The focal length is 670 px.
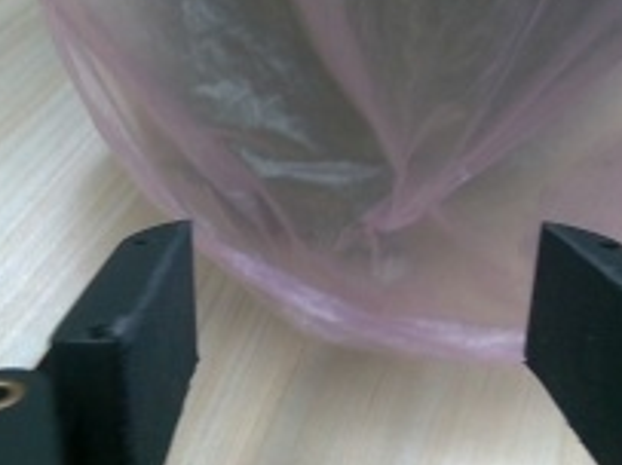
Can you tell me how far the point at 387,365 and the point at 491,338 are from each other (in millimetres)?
33

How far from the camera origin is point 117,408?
69mm

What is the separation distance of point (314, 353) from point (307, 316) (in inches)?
0.63

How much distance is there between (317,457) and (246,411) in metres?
0.024

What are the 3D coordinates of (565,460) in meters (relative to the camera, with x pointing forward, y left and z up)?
(0.197, -0.075, -0.067)

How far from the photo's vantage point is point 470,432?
198 mm

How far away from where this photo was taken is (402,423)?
0.643 ft

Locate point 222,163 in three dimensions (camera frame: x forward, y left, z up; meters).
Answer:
(0.177, 0.024, 0.018)

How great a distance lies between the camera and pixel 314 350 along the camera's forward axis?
20.6 cm

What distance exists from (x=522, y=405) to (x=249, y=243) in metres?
0.098

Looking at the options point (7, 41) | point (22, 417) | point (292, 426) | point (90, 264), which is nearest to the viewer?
point (22, 417)

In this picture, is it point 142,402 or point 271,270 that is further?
point 271,270

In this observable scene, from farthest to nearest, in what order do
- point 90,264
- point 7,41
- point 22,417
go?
point 7,41, point 90,264, point 22,417

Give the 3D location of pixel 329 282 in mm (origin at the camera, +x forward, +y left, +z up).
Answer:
(192, -5, -15)

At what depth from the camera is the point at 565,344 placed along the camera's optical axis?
0.320 feet

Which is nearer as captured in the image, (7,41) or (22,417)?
(22,417)

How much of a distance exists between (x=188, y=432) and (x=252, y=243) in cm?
5.6

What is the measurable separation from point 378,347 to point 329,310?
21 mm

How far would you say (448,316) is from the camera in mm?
198

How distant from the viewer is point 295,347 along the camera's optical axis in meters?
0.206

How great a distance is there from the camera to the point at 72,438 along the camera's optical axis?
0.229 feet

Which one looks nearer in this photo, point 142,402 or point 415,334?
point 142,402

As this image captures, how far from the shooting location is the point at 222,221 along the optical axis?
0.626ft
